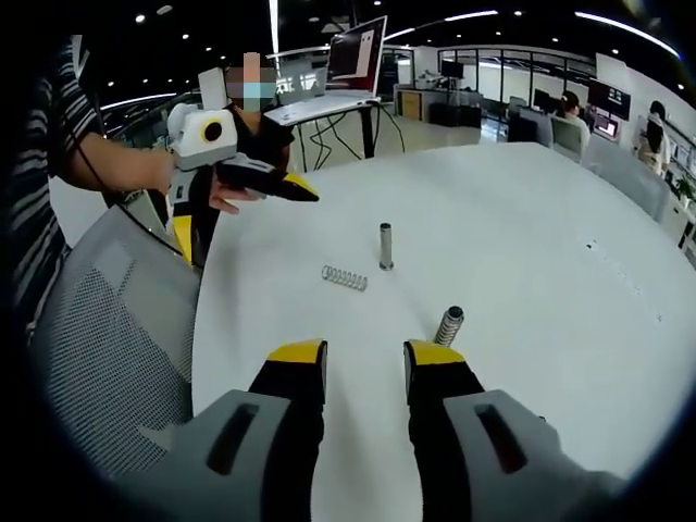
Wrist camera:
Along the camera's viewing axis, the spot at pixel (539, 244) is 29 cm out.
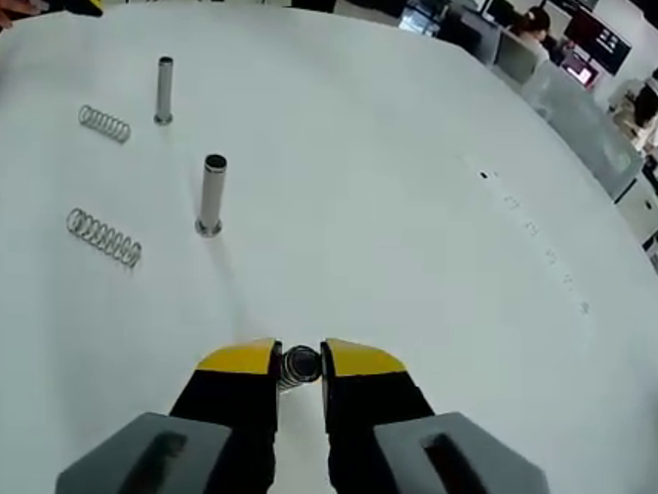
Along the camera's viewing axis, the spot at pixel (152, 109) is 25 cm out.
